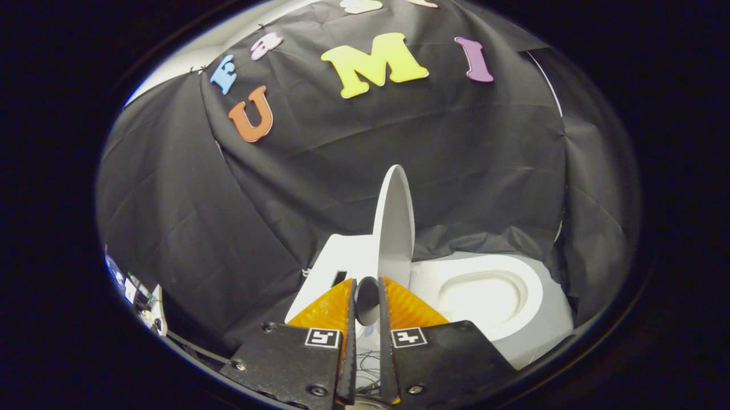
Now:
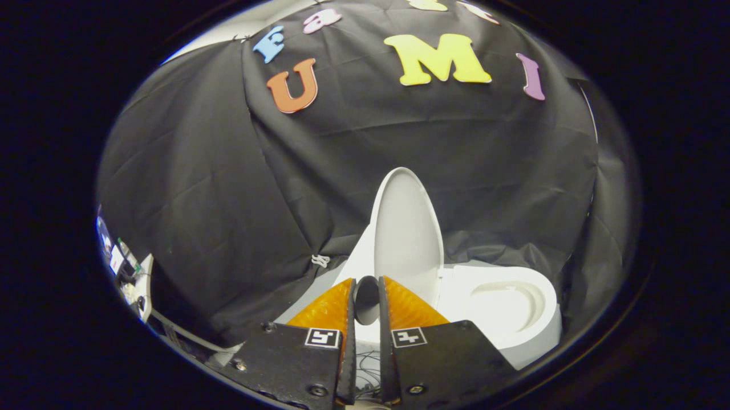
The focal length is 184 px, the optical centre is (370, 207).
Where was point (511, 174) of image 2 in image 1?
[472, 162]
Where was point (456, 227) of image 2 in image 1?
[428, 224]
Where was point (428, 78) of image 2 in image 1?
[366, 87]
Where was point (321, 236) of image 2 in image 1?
[306, 250]
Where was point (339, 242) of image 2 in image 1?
hidden
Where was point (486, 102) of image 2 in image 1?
[429, 97]
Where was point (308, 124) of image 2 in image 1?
[272, 150]
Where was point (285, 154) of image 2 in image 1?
[258, 179]
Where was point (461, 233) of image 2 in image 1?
[438, 228]
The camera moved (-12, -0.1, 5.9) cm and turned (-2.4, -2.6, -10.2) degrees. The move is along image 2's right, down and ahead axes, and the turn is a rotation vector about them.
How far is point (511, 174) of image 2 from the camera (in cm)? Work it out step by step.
Match in image 1: (472, 162)
Lens distortion: too large to triangulate
Depth by eye: about 72.6 cm
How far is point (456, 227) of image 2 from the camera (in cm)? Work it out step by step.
Match in image 1: (428, 224)
Lens distortion: too large to triangulate
Depth by eye: about 103.9 cm
